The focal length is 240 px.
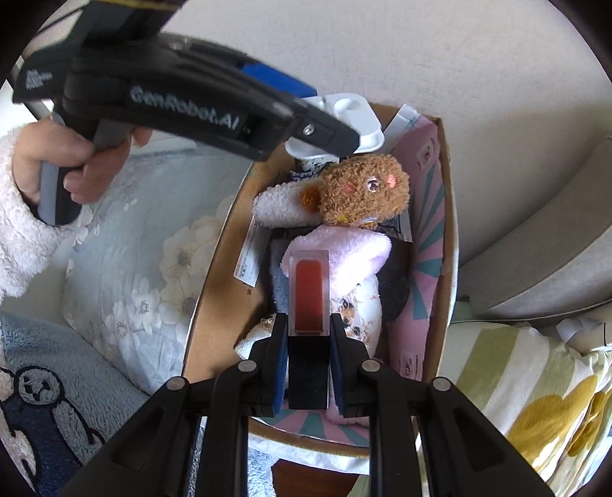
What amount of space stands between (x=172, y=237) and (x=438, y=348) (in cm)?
34.1

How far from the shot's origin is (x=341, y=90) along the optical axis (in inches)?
8.51

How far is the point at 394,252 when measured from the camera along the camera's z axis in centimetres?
20.7

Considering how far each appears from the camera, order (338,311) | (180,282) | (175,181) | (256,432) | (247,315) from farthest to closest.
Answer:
(175,181) > (180,282) > (247,315) > (338,311) > (256,432)

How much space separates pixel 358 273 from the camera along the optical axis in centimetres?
15.3

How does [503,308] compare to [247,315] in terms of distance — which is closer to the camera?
[247,315]

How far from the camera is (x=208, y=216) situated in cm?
30.5

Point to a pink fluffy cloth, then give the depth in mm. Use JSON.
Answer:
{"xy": [344, 256], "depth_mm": 144}

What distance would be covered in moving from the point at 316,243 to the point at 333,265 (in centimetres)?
1.8

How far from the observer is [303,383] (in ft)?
0.33

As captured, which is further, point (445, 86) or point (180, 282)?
point (180, 282)

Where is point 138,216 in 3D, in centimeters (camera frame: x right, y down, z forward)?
(-28.6, -7.5, 32.7)

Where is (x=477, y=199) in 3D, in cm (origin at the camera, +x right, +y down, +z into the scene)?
(27.6, -9.7, 29.2)

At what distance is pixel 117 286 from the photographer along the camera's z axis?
28.8 centimetres

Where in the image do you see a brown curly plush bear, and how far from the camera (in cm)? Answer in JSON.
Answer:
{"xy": [363, 187], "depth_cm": 13.8}

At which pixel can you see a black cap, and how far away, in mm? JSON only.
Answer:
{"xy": [308, 372], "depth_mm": 100}

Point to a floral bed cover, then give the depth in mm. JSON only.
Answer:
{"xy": [134, 260], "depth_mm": 296}

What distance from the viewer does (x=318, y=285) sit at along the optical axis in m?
0.10

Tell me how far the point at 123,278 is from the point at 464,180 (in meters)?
0.54

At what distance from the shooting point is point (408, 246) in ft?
0.71

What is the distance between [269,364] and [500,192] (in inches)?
15.35
